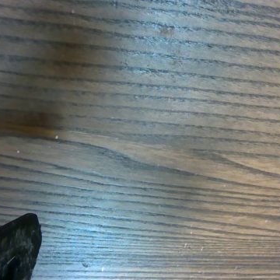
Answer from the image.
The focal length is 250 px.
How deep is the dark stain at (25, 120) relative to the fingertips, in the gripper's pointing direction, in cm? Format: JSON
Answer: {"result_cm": 4.1}
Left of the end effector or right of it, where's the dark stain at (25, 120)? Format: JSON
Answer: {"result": "left"}
